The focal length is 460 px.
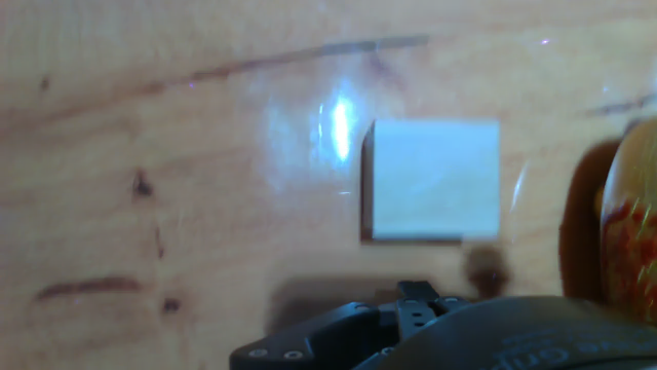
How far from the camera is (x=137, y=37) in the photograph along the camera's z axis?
0.924 feet

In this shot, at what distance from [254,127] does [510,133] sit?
157mm

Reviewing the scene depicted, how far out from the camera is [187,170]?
0.916ft

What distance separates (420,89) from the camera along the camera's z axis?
0.284m

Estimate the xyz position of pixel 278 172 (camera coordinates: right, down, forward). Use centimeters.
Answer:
(-3.4, -0.9, 28.0)

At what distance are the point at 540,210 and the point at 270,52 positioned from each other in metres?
0.190

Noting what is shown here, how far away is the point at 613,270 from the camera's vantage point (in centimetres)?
22.9

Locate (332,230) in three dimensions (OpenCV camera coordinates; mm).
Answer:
(-2, 26, 280)

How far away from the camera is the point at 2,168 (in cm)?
27.6

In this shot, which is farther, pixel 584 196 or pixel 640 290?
pixel 584 196

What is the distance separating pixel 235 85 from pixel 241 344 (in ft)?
0.507

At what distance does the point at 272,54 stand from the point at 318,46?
2.9 centimetres

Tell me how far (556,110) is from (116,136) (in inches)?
10.53

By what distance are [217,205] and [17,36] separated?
0.517 feet

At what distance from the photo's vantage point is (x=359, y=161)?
28.2 cm

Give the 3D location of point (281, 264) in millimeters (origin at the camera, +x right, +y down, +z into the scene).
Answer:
(-32, 47, 278)

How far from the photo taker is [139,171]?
0.914 ft

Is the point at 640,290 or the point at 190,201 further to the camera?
the point at 190,201

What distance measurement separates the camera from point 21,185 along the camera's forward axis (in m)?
0.276

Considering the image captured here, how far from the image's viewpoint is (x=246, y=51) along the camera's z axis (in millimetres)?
283
